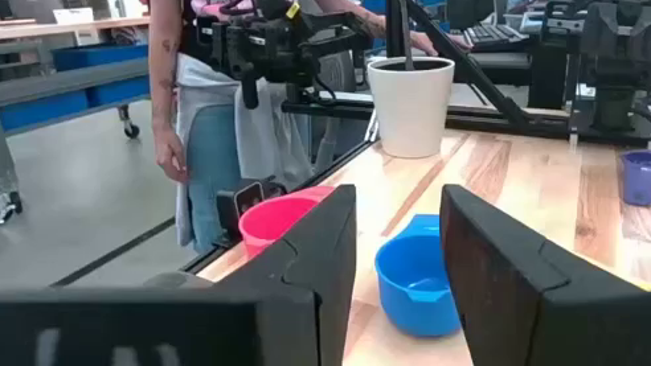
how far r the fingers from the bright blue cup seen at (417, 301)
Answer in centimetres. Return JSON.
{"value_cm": 21.9}
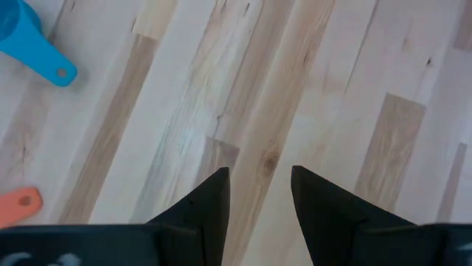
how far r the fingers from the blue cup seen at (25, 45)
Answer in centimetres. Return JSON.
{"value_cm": 29.4}
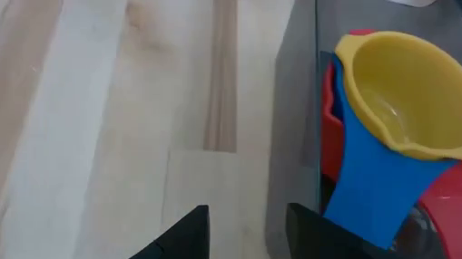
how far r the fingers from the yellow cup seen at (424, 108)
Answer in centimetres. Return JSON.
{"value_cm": 12.7}
